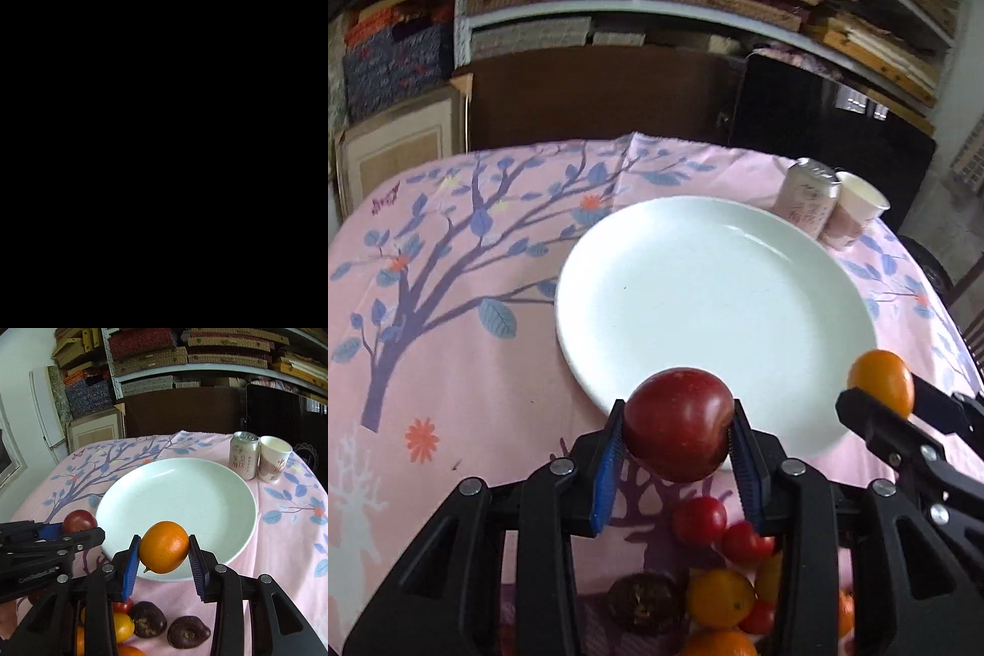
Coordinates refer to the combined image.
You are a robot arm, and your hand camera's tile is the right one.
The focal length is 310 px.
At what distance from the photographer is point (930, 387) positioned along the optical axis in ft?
0.344

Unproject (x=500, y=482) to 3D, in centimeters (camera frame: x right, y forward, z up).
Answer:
(-9.7, 15.6, -9.3)

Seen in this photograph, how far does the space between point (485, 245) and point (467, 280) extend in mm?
49

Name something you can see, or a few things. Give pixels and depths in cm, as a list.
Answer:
- orange (882, 381): 10.6 cm
- dark red apple (679, 424): 9.0 cm
- white plate (630, 313): 23.5 cm
- round table (444, 354): 19.8 cm

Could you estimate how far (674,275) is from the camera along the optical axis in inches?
10.34

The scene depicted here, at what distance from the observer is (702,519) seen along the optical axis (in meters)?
0.137

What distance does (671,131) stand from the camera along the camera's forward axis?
35.27 inches

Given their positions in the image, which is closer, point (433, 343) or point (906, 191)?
point (433, 343)

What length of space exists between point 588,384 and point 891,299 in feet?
1.121

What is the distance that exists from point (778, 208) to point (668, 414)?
1.023 ft

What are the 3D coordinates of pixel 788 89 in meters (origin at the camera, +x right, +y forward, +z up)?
(0.401, 0.698, 0.759)

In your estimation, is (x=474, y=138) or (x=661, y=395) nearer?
(x=661, y=395)

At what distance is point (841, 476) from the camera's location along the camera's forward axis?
178 millimetres

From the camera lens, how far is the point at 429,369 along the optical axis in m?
0.189

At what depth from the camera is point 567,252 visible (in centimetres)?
27.6

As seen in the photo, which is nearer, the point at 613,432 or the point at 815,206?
the point at 613,432

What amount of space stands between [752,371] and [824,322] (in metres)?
0.096

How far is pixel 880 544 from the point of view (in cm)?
4.2
